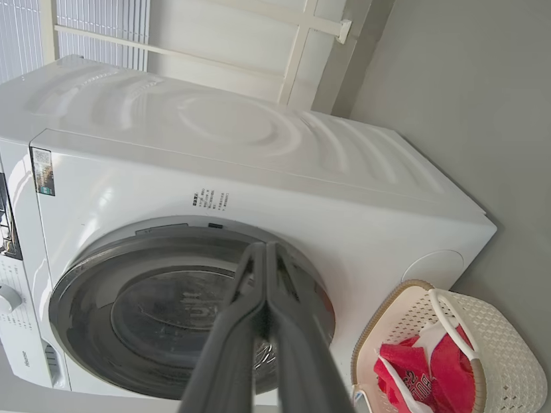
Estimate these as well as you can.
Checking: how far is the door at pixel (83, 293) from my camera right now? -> about 468 millimeters
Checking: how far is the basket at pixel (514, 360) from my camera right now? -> about 407 millimeters
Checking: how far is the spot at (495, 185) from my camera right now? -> about 604 millimeters
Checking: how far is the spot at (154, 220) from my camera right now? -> about 456 millimeters
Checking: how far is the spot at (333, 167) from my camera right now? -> about 568 millimeters
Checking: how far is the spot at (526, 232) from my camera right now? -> about 532 millimeters
